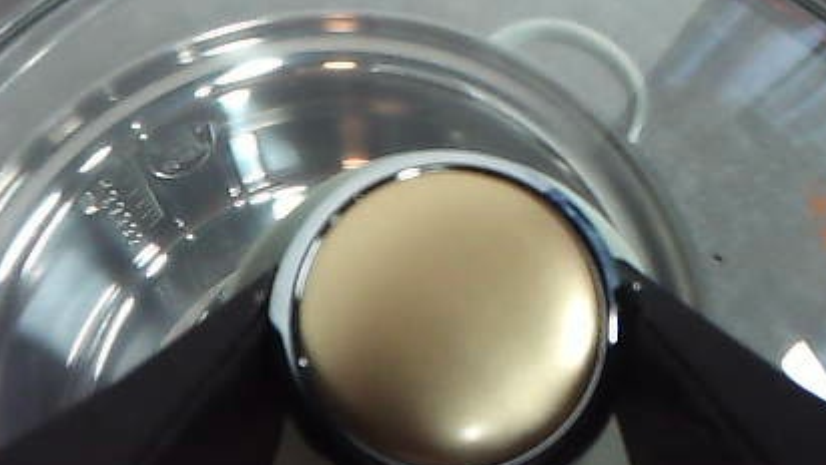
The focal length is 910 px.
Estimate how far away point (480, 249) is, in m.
0.106
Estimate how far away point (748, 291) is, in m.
0.434
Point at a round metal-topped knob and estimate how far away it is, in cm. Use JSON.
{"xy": [454, 313], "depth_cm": 10.2}
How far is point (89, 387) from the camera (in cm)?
20.0
